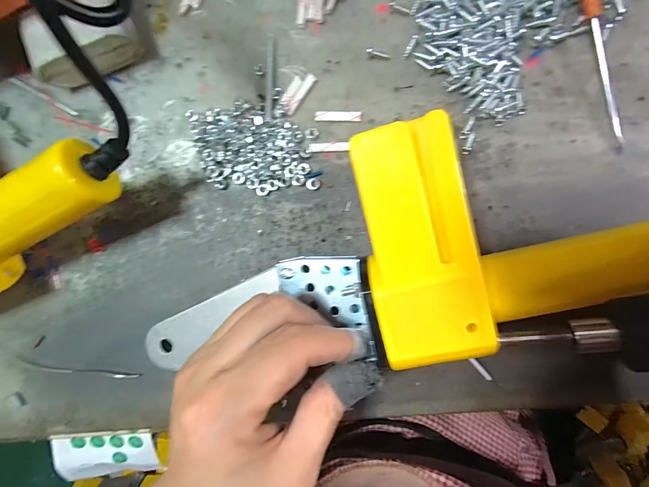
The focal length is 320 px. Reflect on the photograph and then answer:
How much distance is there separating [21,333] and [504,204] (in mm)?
317

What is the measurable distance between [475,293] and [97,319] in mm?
224

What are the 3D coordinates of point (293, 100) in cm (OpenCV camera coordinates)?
(-1.9, -8.8, 19.4)

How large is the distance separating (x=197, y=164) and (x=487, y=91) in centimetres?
18.0

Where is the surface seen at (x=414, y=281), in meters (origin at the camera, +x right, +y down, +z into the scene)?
(0.039, 0.016, 0.137)

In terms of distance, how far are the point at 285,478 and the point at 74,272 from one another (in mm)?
183

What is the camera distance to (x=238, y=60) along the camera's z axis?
20.1 centimetres

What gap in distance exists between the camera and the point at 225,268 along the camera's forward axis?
200mm

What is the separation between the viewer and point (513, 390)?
0.596 feet

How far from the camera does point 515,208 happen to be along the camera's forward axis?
185 mm

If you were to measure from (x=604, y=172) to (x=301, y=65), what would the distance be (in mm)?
189

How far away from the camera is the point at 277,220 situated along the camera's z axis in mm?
196

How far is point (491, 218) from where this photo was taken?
186mm

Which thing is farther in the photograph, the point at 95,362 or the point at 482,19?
the point at 95,362

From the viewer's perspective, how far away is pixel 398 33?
19.2 cm

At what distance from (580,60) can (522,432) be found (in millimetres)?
297

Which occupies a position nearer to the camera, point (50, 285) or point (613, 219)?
point (613, 219)

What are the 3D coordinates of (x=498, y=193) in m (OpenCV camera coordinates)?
(0.102, -0.029, 0.186)

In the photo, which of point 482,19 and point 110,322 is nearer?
point 482,19

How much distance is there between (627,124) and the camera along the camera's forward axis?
7.11 inches

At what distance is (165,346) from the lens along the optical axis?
187 mm
